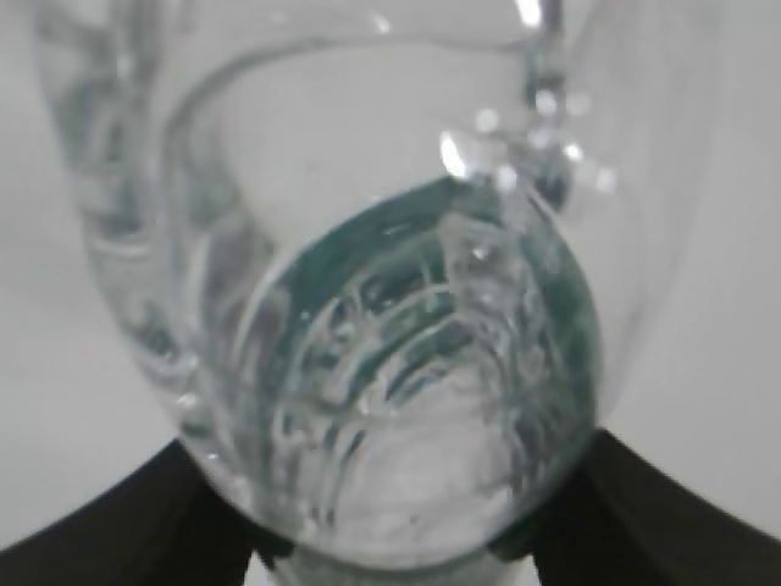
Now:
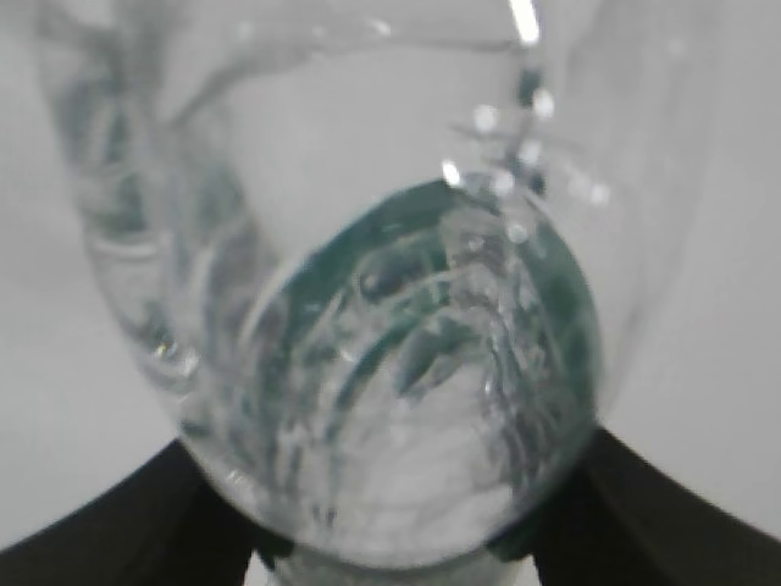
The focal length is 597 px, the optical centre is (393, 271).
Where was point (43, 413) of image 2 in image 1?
[70, 405]
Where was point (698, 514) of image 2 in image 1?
on the gripper
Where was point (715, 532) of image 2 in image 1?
on the gripper
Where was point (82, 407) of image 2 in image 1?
[108, 399]
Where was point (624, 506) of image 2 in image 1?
on the gripper
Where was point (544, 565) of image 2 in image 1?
on the gripper
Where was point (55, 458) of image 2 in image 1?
[84, 450]
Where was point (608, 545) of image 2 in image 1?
on the gripper
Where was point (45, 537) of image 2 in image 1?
on the gripper
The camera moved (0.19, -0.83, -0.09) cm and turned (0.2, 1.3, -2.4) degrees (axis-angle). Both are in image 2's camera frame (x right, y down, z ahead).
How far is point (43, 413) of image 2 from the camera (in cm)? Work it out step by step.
Match in image 1: (70, 405)
Lens distortion: small
Corrected for the turn = (70, 405) rotated by (-0.2, -1.3, 2.4) degrees = (47, 395)
Parallax in y = 395 − 413 = -18 px
Pixels from centre = 395 − 271 = 124 px
Depth = (focal length × move down − pixels from centre × move ahead) ÷ parallax = (597 × (-0.83) − 124 × (-0.09)) ÷ (-18) = (-495.51 − (-11.16)) ÷ (-18) = -484.35 ÷ (-18) = 26.9 cm
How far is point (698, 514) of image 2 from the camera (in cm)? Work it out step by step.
Match in image 1: it moves with the camera, so can't triangulate
Depth ≈ 7.3 cm
